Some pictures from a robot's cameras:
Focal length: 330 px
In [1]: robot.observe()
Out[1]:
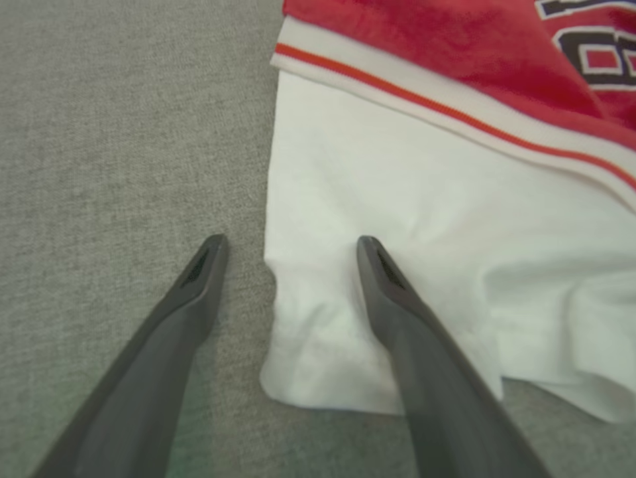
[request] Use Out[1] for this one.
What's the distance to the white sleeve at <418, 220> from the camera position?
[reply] Approximately 11.0 centimeters
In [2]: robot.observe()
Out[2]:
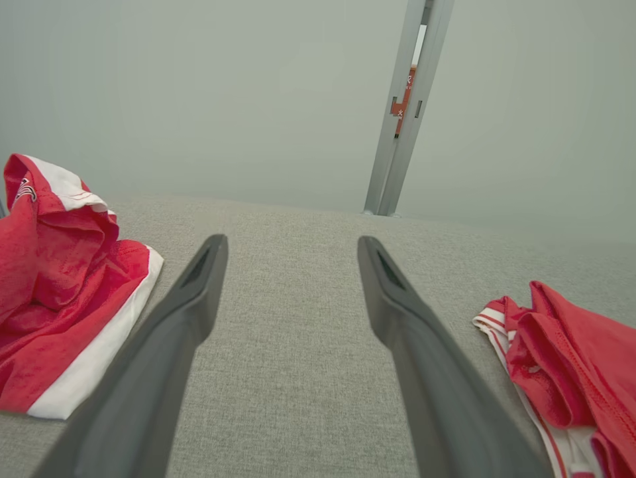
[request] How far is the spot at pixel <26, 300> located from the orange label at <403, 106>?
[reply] Approximately 70.1 centimeters
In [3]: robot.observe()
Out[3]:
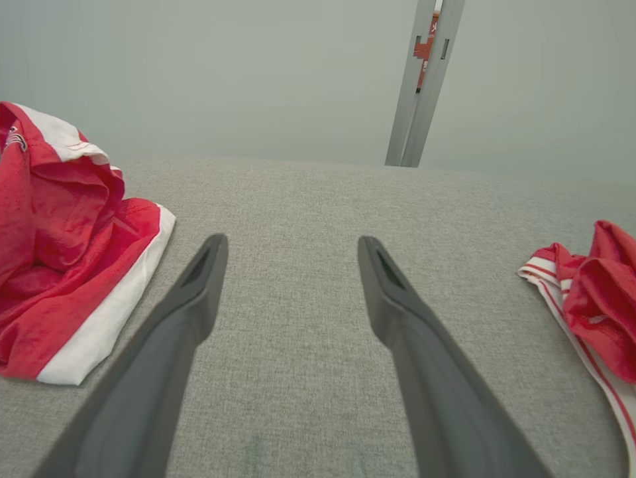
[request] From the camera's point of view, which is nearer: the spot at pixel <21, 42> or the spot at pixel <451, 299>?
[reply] The spot at pixel <451, 299>
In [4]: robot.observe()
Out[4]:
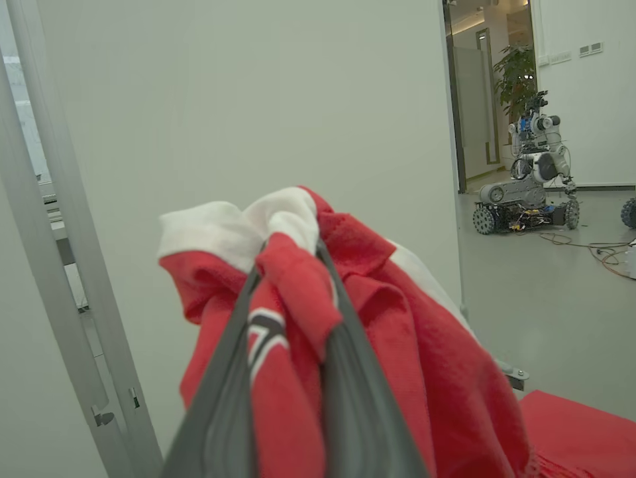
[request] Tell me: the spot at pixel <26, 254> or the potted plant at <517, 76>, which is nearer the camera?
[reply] The spot at pixel <26, 254>
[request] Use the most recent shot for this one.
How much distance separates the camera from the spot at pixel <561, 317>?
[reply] Approximately 144.3 centimeters
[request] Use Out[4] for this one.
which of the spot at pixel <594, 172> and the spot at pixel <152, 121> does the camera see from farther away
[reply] The spot at pixel <594, 172>
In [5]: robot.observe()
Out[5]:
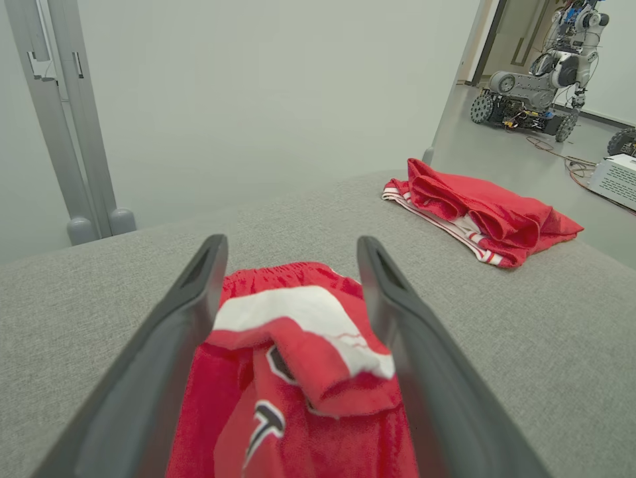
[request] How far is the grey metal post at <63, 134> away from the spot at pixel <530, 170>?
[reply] Approximately 207.9 centimeters
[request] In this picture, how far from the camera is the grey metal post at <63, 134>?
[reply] Approximately 44.5 centimeters
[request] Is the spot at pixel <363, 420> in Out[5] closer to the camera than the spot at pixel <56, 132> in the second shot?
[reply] Yes
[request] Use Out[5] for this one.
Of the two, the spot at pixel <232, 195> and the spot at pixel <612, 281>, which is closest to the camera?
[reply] The spot at pixel <612, 281>
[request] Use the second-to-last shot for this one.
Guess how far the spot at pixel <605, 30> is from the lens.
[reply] Approximately 293.7 centimeters
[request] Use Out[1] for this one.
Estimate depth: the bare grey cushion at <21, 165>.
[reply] Approximately 9.9 centimeters
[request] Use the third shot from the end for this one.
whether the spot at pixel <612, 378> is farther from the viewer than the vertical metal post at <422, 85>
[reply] No
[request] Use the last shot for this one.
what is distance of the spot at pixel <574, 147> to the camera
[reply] Approximately 233.6 centimeters
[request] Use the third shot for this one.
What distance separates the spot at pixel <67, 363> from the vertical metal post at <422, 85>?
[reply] Approximately 71.7 centimeters
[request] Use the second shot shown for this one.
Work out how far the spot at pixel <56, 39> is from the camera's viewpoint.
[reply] Approximately 57.8 centimeters
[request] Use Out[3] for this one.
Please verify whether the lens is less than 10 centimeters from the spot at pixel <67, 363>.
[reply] No
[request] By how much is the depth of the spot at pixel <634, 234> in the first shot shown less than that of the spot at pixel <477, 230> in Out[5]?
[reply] 28.2 centimeters
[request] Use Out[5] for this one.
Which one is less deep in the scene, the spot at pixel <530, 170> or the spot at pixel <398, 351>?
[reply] The spot at pixel <398, 351>
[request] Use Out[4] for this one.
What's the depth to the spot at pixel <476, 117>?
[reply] Approximately 401.8 centimeters
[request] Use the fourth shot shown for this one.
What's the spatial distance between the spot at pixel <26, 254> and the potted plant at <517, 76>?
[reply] Approximately 437.7 centimeters
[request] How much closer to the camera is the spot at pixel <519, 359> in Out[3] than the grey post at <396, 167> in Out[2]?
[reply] 54.7 centimeters
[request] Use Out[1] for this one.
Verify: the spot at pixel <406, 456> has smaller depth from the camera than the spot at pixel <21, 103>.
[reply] Yes
